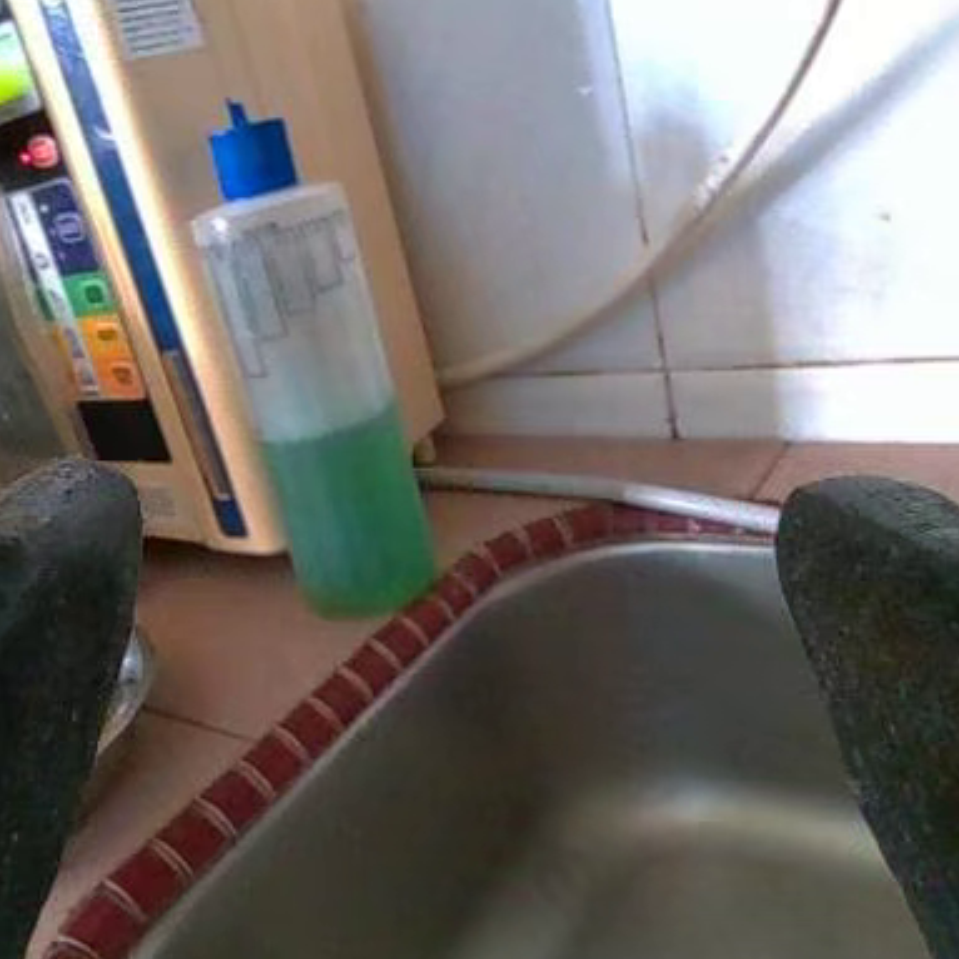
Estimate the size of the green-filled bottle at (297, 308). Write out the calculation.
Real size ≈ 20.2 cm
Opposite edges: (236, 104), (387, 610)
Size in pixels = sqrt((387 - 236)^2 + (610 - 104)^2) = 528 px
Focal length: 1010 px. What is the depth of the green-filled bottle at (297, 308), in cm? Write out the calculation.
Distance = focal length * real size / size in pixels = 1010 * 20.2 / 528 = 38.6 cm
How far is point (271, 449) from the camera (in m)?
0.390
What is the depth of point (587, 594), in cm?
42.8
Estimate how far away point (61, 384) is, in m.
0.456
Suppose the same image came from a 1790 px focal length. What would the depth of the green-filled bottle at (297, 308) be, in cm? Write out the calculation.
Distance = focal length * real size / size in pixels = 1790 * 20.2 / 528 = 68.5 cm
